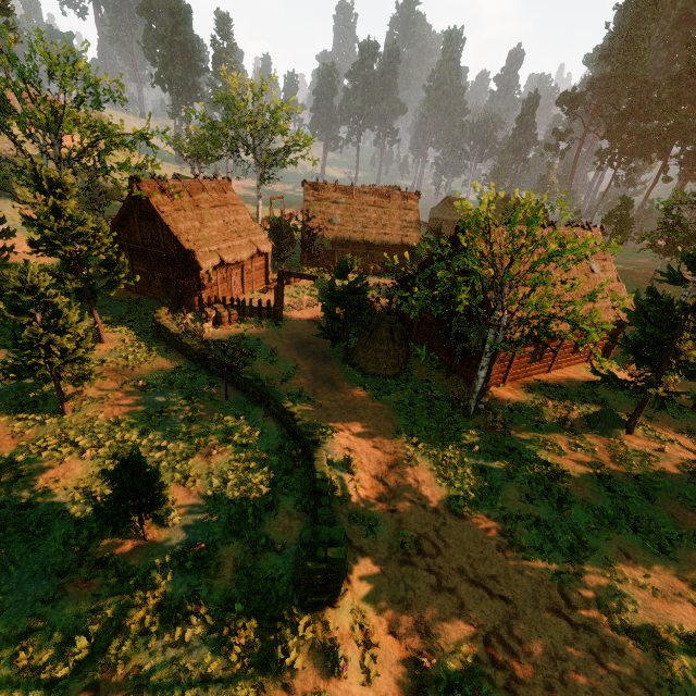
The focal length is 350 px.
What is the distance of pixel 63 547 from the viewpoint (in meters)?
10.1

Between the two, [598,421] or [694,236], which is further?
[694,236]

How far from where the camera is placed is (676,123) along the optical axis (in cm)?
5081

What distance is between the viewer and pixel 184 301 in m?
23.0

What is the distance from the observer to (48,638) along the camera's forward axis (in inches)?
323

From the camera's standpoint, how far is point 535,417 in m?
17.5

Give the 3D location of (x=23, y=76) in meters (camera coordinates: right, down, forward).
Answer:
(-16.64, -13.91, 17.84)

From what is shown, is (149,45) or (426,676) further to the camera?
(149,45)

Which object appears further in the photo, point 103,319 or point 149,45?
point 149,45

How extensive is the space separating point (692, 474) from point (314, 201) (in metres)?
34.3

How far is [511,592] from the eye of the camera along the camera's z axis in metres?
10.2

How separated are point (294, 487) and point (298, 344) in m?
10.7

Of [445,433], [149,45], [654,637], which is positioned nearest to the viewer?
[654,637]

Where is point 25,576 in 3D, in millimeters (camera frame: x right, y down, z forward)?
(-8715, 6188, 9406)

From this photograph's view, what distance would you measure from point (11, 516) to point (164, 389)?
266 inches

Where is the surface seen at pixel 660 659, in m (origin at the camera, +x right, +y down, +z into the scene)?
(7.92, 7.89, 8.81)

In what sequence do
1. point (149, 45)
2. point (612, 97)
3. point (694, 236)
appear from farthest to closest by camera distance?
1. point (149, 45)
2. point (612, 97)
3. point (694, 236)

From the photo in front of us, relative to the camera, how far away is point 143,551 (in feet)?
33.2

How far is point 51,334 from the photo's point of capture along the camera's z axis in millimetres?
12742

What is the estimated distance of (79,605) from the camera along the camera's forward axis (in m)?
8.83

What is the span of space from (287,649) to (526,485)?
10185mm

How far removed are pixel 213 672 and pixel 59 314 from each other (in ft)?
40.6

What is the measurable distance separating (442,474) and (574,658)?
6081mm
